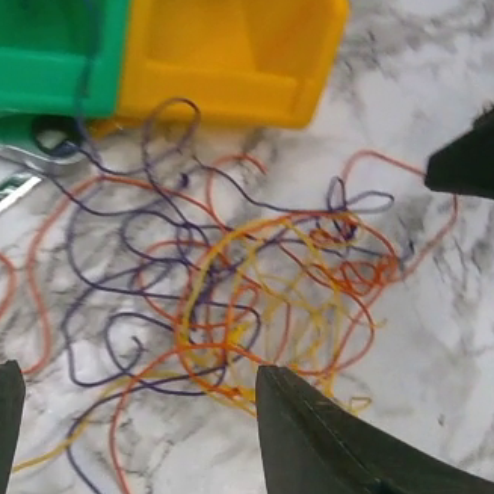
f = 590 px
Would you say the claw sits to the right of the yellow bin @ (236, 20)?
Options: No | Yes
No

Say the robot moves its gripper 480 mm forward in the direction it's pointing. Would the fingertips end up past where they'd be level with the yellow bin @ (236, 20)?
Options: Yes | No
Yes

